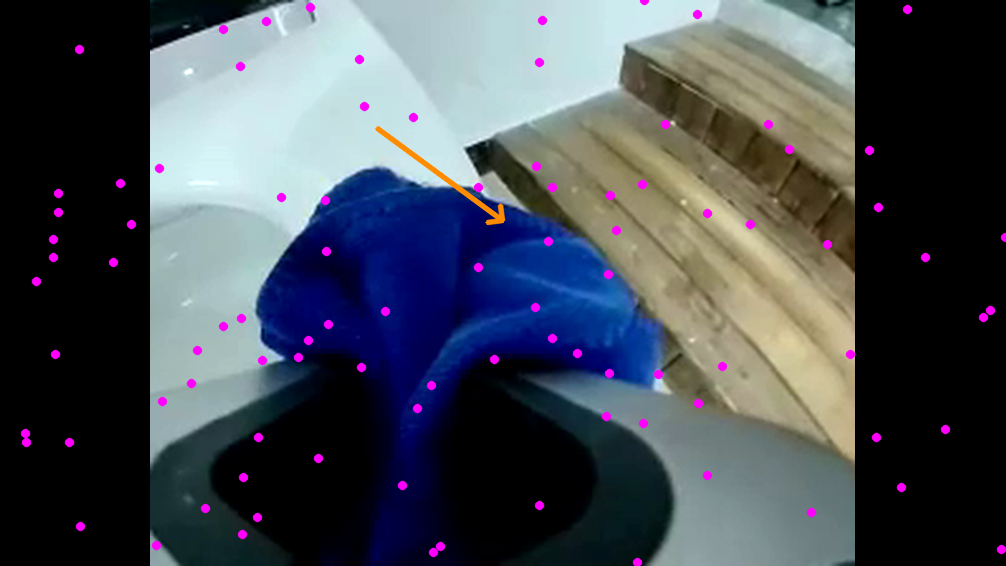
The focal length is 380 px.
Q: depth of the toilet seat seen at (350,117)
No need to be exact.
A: 18 cm
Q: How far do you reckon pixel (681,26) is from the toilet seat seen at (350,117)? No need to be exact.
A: 95 cm
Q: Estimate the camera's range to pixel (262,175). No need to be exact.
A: 17 cm
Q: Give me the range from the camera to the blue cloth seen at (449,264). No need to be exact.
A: 11 cm
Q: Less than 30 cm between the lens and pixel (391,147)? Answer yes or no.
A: yes
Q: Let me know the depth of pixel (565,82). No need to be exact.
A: 71 cm
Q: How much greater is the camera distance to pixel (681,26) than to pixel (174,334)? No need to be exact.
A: 49 cm
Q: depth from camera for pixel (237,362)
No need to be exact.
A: 31 cm
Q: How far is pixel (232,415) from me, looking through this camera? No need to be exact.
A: 6 cm
